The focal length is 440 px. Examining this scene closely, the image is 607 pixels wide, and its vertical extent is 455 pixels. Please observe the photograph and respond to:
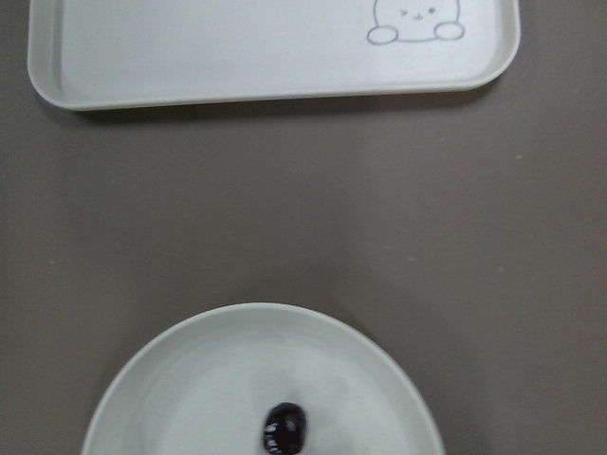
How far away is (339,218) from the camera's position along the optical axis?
26.8cm

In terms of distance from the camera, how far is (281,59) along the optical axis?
281 mm

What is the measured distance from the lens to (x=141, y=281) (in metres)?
0.27

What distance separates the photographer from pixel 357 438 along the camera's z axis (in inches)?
9.75

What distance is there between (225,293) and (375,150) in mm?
128

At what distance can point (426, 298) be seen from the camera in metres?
0.26

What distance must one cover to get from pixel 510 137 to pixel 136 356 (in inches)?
9.87

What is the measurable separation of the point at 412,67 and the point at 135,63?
17.9 centimetres

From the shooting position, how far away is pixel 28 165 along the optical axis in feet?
0.94

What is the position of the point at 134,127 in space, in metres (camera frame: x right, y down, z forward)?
(-0.111, -0.064, 0.285)

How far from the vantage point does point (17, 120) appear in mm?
292

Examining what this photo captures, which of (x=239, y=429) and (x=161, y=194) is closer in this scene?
(x=239, y=429)

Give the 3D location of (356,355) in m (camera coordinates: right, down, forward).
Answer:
(0.029, 0.072, 0.243)

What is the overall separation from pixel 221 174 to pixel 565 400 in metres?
0.24

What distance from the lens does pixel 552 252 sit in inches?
10.08

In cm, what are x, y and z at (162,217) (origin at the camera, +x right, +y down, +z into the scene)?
(-9.0, -0.5, 27.7)

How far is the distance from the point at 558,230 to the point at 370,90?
0.14 meters

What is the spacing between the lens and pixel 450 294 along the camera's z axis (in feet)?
0.84

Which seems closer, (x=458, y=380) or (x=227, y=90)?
(x=458, y=380)

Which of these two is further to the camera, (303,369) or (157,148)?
(157,148)

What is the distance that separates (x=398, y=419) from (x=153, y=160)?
214mm
